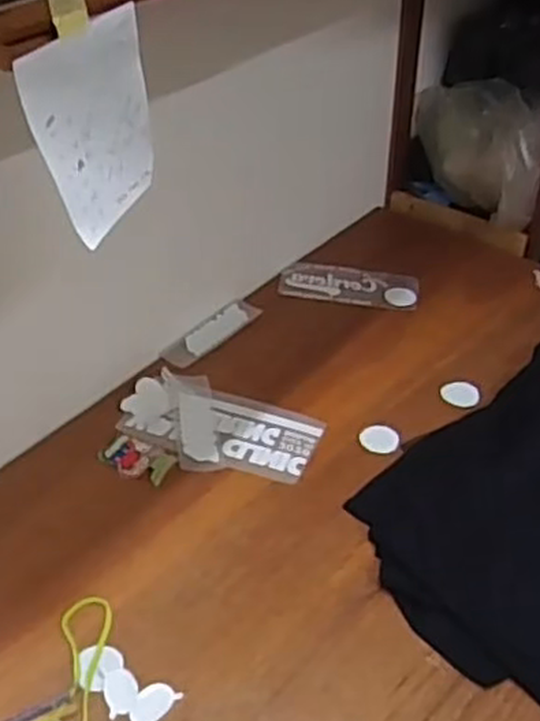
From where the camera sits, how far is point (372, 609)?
3.144 ft

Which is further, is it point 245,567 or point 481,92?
point 481,92

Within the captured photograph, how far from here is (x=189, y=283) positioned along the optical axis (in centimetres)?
137.7

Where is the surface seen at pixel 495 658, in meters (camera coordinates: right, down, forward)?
(0.246, 0.326, 0.897)

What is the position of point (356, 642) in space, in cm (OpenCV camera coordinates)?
(9.7, 31.8, 92.5)

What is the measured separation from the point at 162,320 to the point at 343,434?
1.191 ft

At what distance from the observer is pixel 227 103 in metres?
1.336

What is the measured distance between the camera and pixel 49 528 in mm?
1051

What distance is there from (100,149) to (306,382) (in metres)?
0.699

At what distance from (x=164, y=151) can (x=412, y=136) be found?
610mm

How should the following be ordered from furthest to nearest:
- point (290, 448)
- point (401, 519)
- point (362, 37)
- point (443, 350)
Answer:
point (362, 37) > point (443, 350) > point (290, 448) > point (401, 519)

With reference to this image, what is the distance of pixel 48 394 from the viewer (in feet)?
3.941

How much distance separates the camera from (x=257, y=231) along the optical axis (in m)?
1.485

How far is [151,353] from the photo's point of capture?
133.3 cm

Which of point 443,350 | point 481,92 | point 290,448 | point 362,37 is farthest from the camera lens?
point 481,92

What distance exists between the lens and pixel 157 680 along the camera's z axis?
88.4cm

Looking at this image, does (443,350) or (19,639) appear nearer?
(19,639)

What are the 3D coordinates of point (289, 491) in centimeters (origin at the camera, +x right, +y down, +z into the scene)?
(2.6, 17.6, 110.7)

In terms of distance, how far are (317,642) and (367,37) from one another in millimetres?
1064

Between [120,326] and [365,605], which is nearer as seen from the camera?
[365,605]

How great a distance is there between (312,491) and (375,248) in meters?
0.739

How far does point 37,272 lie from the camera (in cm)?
115.8

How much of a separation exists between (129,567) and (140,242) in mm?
513
